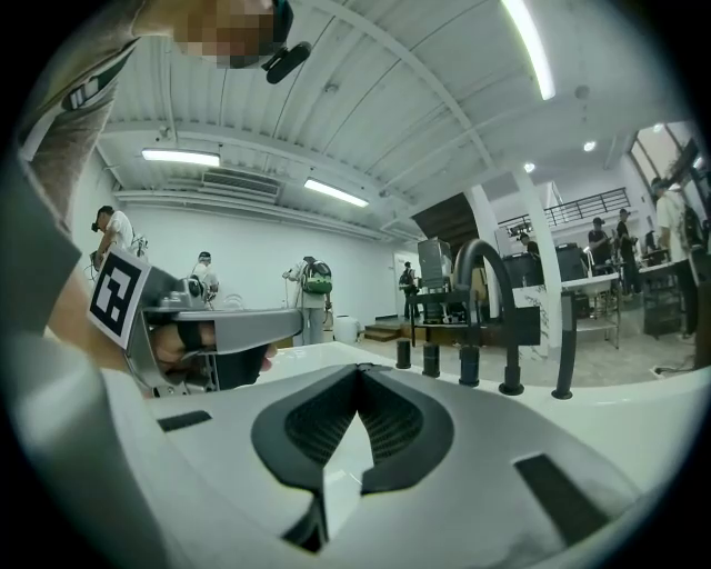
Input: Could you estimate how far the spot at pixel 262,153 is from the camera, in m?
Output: The depth is 1.888 metres.
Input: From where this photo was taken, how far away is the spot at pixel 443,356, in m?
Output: About 2.027 metres from the camera.
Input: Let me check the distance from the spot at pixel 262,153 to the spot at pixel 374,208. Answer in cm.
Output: Somewhere around 248.9 centimetres.
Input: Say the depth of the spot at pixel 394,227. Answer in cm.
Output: That's 423.0 centimetres.
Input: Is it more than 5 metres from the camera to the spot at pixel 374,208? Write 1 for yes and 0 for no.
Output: 0
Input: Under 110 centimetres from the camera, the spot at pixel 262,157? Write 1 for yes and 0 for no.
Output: 0
